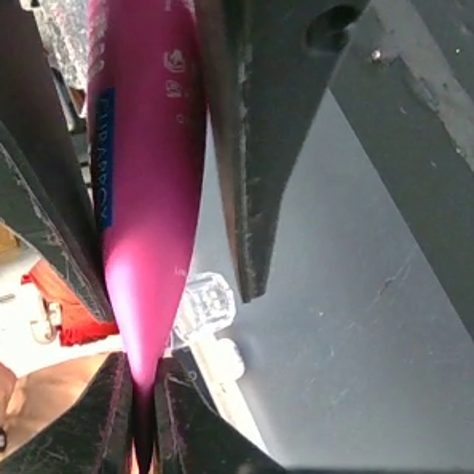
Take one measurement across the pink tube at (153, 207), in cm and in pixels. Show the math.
True size ≈ 2.2 cm
Edge pixels: (96, 207), (198, 207)
Size in the image = 198 - 96 = 102 px
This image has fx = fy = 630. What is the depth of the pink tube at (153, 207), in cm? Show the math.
Depth = focal length × true size / size in the image = 630 × 2.2 / 102 = 13.6 cm
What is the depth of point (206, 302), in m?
0.747
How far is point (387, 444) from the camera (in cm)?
55.2
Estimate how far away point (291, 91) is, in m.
0.094
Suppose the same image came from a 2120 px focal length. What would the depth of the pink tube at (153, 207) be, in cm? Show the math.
Depth = focal length × true size / size in the image = 2120 × 2.2 / 102 = 45.7 cm
